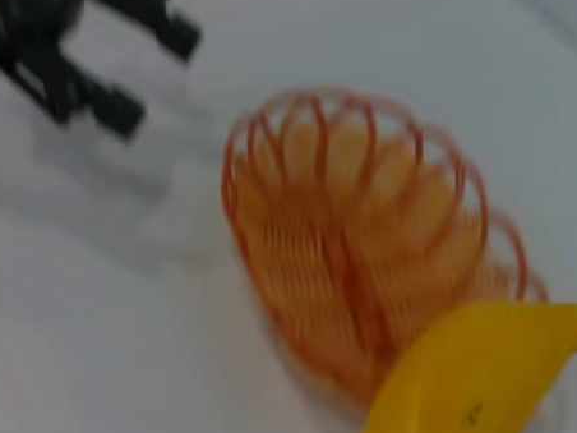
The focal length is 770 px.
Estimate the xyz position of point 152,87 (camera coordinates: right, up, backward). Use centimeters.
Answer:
(-8.0, 7.6, -45.1)

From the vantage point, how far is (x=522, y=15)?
0.548 m

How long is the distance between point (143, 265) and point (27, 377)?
0.075 meters

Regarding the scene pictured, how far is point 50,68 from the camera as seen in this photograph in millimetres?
307

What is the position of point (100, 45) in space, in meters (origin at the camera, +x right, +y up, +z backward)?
(-0.115, 0.105, -0.473)

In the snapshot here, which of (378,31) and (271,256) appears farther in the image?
(378,31)

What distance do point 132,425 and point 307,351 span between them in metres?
0.080

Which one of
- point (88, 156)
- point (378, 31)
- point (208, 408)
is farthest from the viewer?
point (378, 31)

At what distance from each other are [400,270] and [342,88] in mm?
145

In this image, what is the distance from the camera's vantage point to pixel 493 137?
0.458 metres

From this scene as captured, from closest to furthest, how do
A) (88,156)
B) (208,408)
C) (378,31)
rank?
(208,408), (88,156), (378,31)

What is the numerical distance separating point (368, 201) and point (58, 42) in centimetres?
17.0

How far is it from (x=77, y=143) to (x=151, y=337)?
131 millimetres

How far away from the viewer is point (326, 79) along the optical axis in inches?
18.74

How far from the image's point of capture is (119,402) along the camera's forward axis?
0.315 meters

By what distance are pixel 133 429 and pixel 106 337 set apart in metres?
0.045

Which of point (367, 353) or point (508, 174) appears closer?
point (367, 353)

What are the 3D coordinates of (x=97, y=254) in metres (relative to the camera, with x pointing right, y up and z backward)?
(-0.091, -0.018, -0.364)

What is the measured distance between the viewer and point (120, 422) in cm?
30.9

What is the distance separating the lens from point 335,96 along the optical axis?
0.462m

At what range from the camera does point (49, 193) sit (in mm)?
386

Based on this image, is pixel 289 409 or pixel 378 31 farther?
pixel 378 31

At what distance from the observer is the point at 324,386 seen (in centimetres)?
33.2
